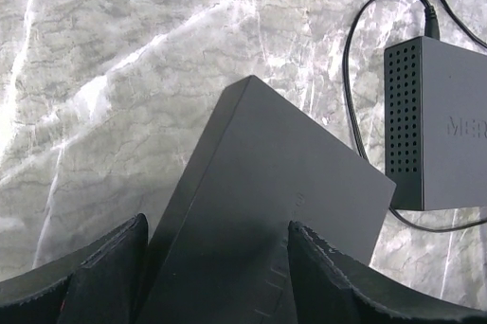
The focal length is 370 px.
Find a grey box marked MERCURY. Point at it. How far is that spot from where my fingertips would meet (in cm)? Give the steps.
Where the fingertips would meet: pixel (215, 227), depth ~ 14.9 cm
Grey box marked MERCURY: pixel (459, 135), depth ~ 22.5 cm
Forward = object depth - fingertip depth = 22.5 - 14.9 = 7.6 cm
Right of the fingertips ~ 14.6 cm
Down from the fingertips ~ -4.7 cm
Straight-line distance = sqrt(forward**2 + right**2 + down**2) = sqrt(7.6**2 + 14.6**2 + (-4.7)**2) = 17.1 cm
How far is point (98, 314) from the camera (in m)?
0.097
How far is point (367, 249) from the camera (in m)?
0.180
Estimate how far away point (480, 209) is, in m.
0.282
